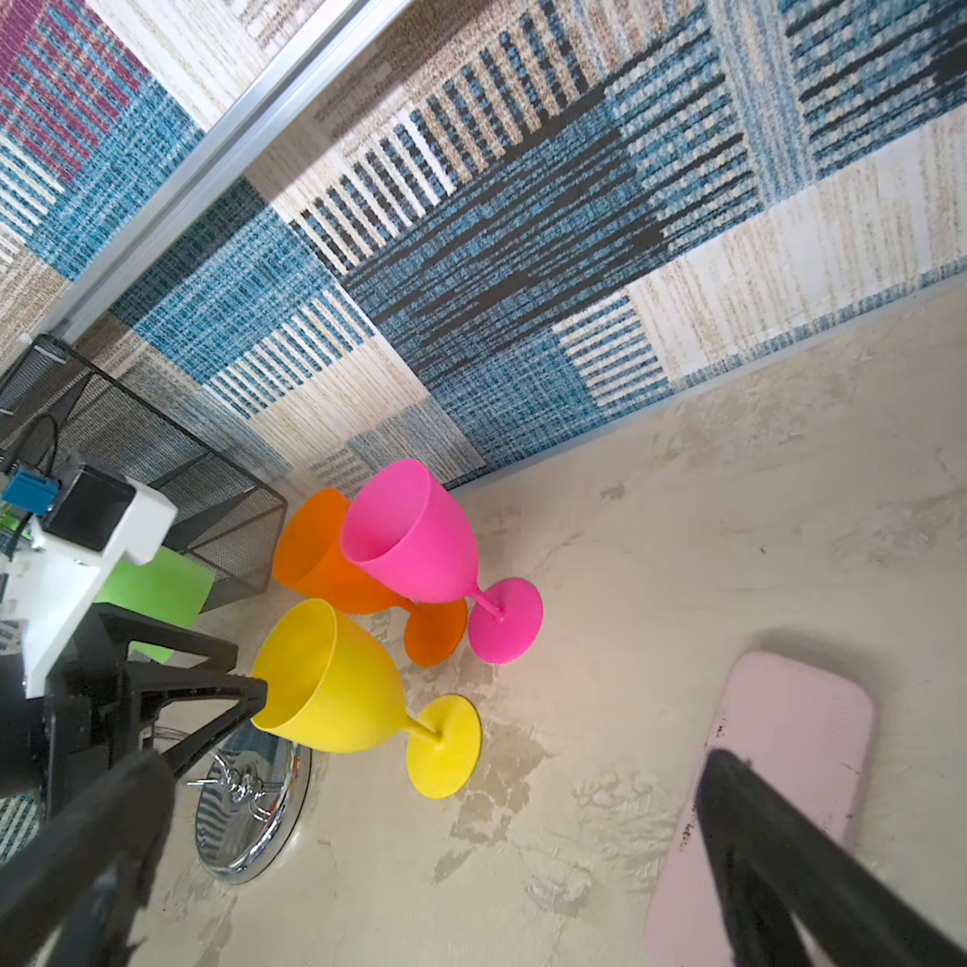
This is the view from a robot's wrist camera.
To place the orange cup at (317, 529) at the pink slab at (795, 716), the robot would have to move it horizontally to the right in the image.
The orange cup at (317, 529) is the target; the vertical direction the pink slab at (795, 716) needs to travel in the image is up.
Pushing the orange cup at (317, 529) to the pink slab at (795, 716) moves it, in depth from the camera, closer
